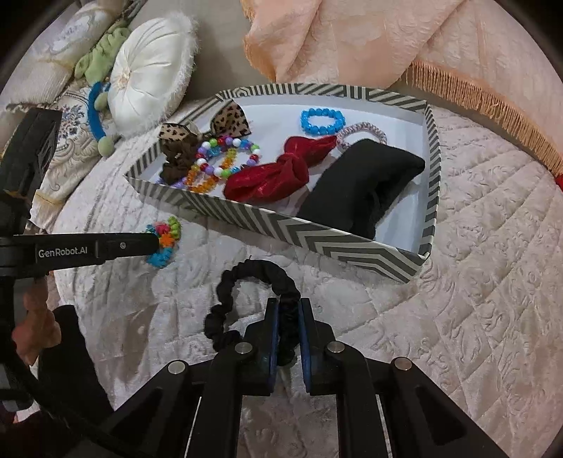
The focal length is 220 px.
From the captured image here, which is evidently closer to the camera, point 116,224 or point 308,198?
point 308,198

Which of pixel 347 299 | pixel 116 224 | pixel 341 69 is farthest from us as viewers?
pixel 341 69

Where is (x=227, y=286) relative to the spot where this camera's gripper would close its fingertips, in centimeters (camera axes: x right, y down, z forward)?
(-3.8, -1.3, 0.9)

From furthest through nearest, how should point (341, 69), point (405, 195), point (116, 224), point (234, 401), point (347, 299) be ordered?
point (341, 69) > point (116, 224) > point (405, 195) > point (347, 299) > point (234, 401)

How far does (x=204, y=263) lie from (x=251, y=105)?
290mm

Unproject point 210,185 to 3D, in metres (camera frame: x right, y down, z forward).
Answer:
(-0.071, -0.063, 0.200)

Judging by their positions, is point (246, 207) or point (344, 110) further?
point (344, 110)

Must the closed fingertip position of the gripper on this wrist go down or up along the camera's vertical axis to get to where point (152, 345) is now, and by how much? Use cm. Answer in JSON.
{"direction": "down", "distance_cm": 3.5}

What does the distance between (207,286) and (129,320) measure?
0.274 ft

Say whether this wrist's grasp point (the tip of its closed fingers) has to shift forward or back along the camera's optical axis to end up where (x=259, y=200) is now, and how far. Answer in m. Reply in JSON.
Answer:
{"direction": "forward", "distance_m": 0.030}

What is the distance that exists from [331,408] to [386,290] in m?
0.077

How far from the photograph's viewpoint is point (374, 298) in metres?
0.121

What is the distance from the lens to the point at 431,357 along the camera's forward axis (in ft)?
0.308

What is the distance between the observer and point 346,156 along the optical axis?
0.141m

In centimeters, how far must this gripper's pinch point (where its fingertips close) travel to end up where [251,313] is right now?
2.1

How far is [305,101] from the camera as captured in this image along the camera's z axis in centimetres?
26.0

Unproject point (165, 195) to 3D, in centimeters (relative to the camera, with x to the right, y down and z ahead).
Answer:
(-11.7, -5.4, 18.9)

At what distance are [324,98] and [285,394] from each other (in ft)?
1.072

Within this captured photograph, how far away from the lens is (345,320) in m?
0.119

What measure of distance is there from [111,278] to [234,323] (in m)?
0.157

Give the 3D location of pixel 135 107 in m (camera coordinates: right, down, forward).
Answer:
(-0.362, -0.349, 0.352)

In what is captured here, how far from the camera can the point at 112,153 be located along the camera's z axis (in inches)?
17.19

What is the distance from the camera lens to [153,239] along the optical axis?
0.520ft

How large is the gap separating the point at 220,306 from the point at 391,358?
0.355ft

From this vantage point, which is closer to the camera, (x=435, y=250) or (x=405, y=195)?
(x=435, y=250)

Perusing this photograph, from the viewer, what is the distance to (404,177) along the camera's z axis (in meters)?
0.135

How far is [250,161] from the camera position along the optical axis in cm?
19.9
